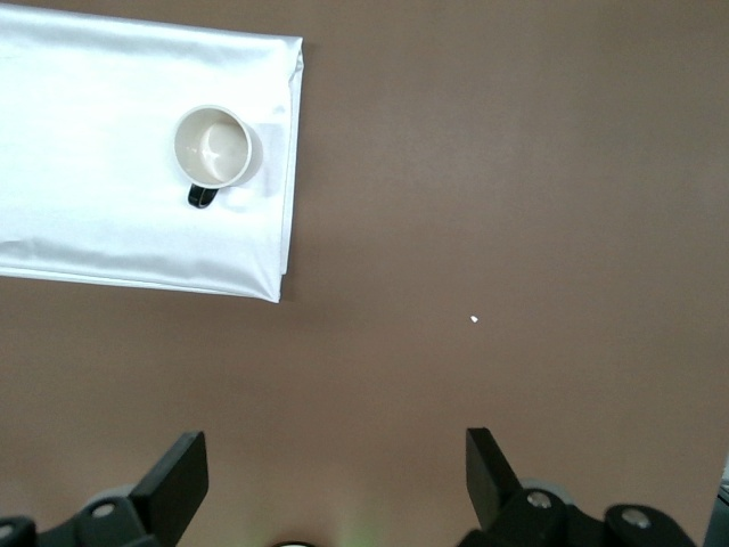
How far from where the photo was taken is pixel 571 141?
598 mm

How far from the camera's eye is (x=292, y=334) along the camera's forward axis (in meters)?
0.645

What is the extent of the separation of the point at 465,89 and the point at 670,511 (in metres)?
0.738

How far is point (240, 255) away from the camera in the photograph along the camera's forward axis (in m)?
0.611

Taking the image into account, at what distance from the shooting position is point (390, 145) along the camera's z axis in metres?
0.597

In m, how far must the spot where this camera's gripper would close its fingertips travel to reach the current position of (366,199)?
0.476

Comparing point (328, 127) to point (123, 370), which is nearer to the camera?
point (328, 127)

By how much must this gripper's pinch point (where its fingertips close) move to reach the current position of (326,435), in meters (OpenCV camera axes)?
(-0.052, 0.187, 0.513)

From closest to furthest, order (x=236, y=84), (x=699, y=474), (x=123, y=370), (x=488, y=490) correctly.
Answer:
(x=488, y=490)
(x=236, y=84)
(x=123, y=370)
(x=699, y=474)

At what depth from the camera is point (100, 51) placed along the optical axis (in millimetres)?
566

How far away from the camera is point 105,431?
67.1 cm

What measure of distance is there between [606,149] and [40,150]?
76.9cm

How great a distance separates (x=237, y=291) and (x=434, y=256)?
281mm

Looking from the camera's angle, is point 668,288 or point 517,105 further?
point 668,288

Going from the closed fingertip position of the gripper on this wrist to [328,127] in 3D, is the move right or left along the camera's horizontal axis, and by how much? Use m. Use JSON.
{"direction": "left", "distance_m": 0.041}

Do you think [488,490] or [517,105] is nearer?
[488,490]

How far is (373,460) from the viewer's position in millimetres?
686

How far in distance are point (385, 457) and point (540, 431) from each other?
24.4 centimetres

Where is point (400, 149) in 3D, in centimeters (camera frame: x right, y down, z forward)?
(4.5, -17.0, 59.8)

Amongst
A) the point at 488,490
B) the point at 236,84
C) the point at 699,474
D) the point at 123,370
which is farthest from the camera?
the point at 699,474

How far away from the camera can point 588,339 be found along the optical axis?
65.2 centimetres

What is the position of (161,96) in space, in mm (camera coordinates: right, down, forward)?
(-272, -237, 578)

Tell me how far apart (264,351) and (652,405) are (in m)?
0.598

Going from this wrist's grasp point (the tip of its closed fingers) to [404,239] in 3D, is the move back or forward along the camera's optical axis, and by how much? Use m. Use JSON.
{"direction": "forward", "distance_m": 0.457}

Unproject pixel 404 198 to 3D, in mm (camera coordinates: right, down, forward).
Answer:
(52, -106, 610)

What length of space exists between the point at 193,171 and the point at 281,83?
0.161m

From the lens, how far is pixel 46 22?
556 millimetres
